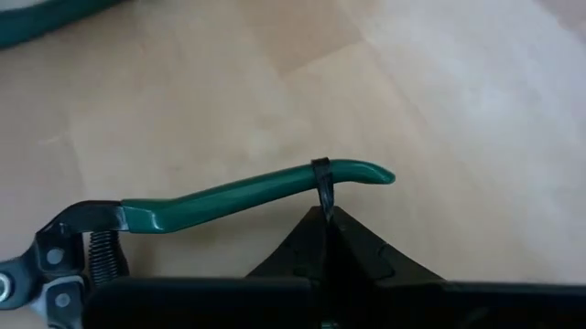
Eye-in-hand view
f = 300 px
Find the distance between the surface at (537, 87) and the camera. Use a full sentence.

The distance between the lens and the surface at (537, 87) is 13.8 cm.

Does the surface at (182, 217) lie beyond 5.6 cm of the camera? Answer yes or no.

yes

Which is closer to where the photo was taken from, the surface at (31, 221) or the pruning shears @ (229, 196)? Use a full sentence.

Between the surface at (31, 221) and the pruning shears @ (229, 196), the one that comes first in depth is the pruning shears @ (229, 196).

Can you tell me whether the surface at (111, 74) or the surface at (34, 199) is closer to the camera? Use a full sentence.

Of the surface at (111, 74) and the surface at (34, 199), nearest the camera position is the surface at (34, 199).

